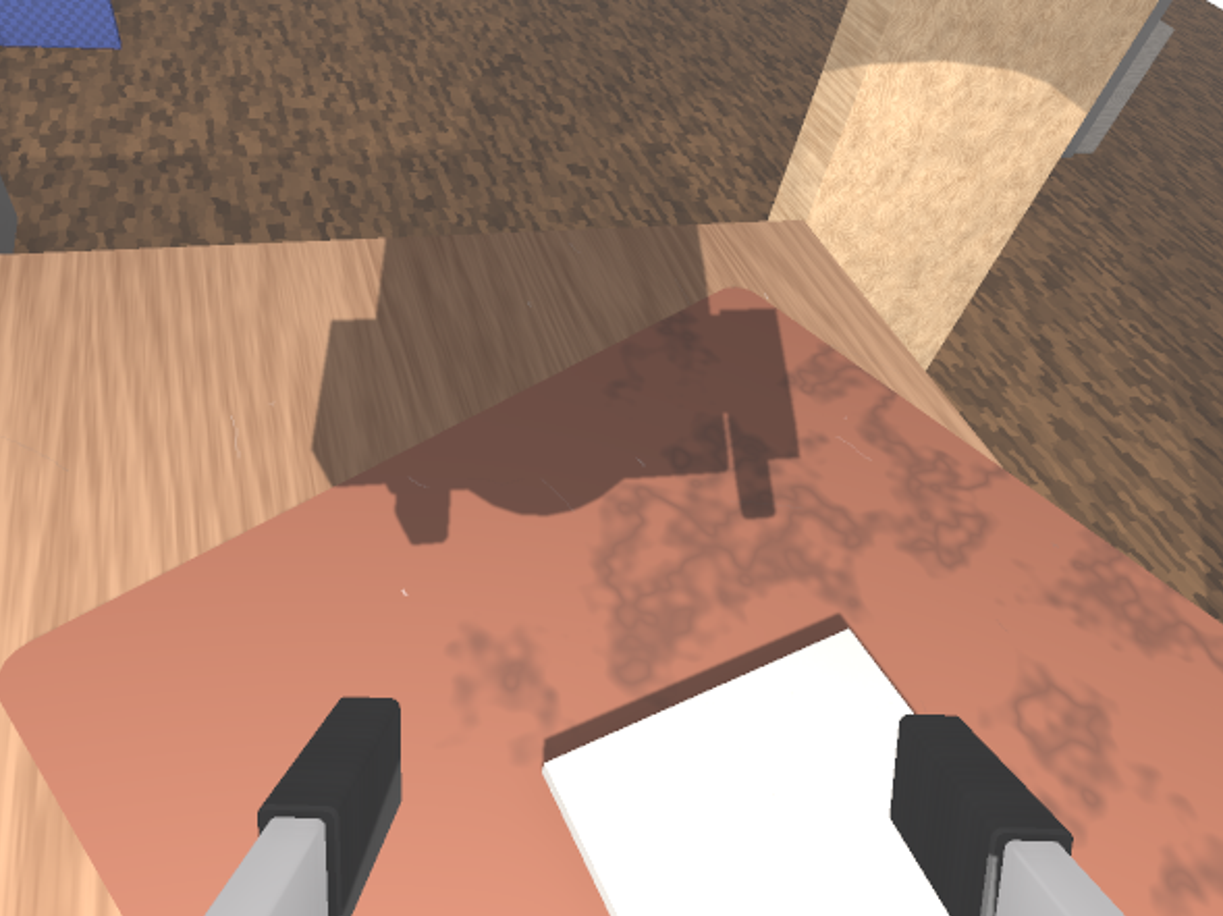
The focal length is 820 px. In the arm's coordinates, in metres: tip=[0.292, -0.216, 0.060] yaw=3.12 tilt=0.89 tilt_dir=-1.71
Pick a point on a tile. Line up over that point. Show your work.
Tile: at (767, 842)
Where the gripper would land if lowered vertically: (578, 884)
Error right in the picture ≈ 0.047 m
Error up in the picture ≈ 0.011 m
Picture right, in the arm's axes = (cos(yaw), sin(yaw)) = (cos(3.12), sin(3.12)) = (-1.000, 0.022)
Picture up, in the arm's axes = (-sin(yaw), cos(yaw)) = (-0.022, -1.000)
Move = error right × picture right + error up × picture up = 0.047 × (-1.000, 0.022) + 0.011 × (-0.022, -1.000) = (-0.047, -0.010) m
New position = tip + move = (0.292, -0.216) + (-0.047, -0.010) = (0.245, -0.226) m
Length of the move = √((-0.047)² + (-0.010)²) = 0.048 m
Lined up before moving (within 0.02 m)? 0.048 ≥ 0.02, so no
